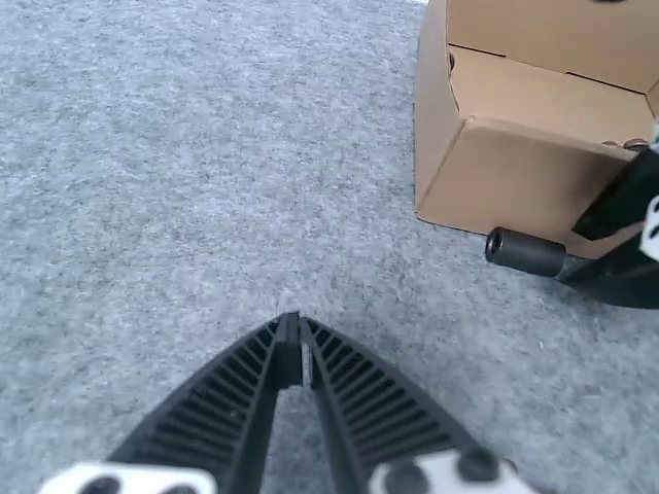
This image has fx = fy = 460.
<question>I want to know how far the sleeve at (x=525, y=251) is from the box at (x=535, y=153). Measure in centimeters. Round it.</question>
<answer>5 cm.</answer>
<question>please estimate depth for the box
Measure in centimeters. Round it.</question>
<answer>20 cm.</answer>
